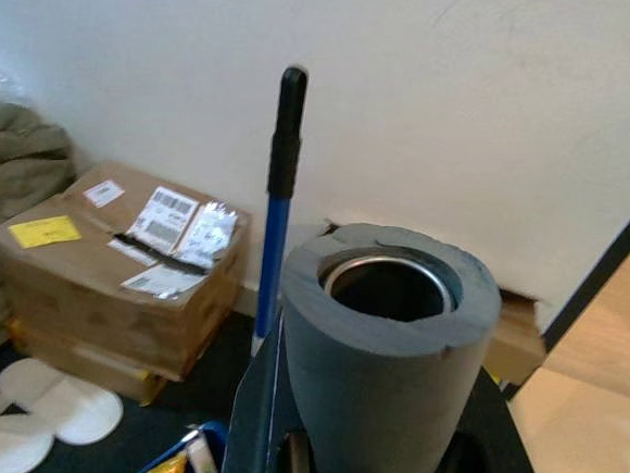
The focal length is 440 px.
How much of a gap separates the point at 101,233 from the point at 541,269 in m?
0.84

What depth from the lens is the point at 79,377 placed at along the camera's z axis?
88.2cm

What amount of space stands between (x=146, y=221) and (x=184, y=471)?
1.574ft

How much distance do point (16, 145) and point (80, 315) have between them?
0.36 m

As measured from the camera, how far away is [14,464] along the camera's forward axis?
774mm

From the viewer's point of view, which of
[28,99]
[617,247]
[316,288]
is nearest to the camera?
[316,288]

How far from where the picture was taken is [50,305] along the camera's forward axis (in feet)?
2.56

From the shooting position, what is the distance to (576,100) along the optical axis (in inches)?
24.66

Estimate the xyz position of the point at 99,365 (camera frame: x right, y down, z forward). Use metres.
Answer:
(-0.402, 0.241, 0.822)

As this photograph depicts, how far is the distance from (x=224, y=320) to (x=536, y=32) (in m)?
0.85

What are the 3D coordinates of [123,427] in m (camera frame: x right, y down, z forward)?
(-0.373, 0.372, 0.858)

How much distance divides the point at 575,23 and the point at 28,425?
3.648 feet

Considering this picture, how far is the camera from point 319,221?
0.87m

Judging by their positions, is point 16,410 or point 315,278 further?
point 16,410

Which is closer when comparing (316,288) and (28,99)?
(316,288)

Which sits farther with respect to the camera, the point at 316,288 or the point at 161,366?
the point at 161,366

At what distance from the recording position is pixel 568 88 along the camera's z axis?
621 mm

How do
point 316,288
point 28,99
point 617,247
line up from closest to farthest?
point 316,288 < point 617,247 < point 28,99

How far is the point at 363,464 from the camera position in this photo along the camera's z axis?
0.206 feet

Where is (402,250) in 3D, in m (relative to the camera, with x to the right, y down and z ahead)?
(0.014, 0.002, 0.071)

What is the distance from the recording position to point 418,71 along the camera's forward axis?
2.184 ft

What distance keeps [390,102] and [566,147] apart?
0.27 m

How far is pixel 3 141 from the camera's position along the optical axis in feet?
2.69
